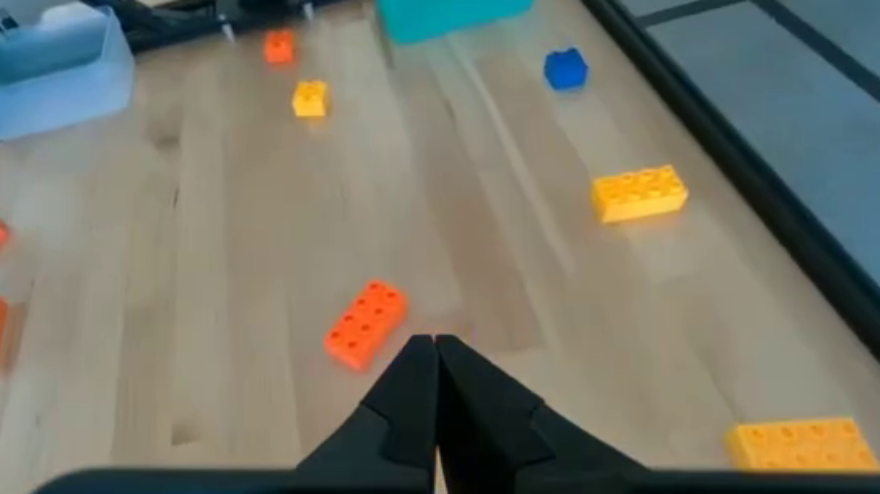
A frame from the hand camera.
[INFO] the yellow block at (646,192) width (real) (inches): 1.4
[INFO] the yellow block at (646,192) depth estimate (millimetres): 422
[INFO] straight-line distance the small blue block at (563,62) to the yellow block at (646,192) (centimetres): 18.2
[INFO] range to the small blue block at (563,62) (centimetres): 52.5
